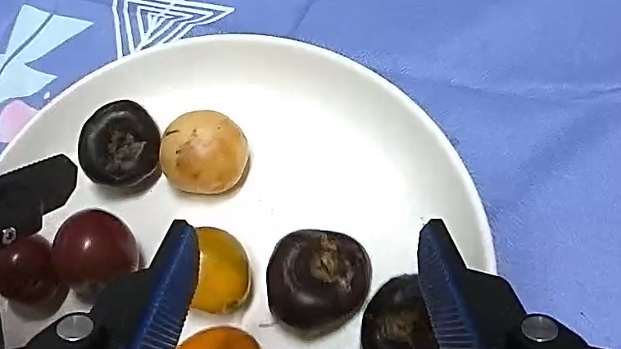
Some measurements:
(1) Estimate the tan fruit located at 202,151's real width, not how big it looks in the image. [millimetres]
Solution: 43
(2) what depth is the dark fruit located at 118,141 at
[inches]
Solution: 9.2
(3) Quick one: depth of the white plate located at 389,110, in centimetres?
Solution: 23.1
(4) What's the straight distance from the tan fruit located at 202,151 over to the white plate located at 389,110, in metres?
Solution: 0.087
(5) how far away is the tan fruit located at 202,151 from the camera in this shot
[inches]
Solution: 8.8
